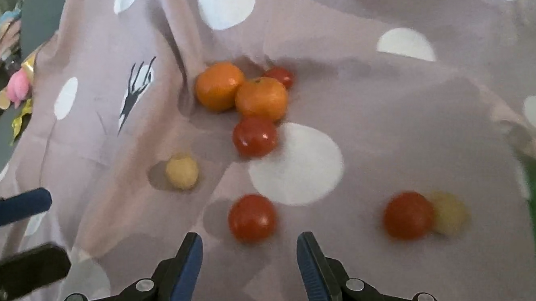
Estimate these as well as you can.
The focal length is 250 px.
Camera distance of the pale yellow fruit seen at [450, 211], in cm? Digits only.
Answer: 10.4
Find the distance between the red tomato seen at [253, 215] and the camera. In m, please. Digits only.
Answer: 0.133
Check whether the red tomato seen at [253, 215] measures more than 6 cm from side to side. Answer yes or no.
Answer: No.
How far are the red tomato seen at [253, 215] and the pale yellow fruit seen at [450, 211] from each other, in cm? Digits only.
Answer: 11.3
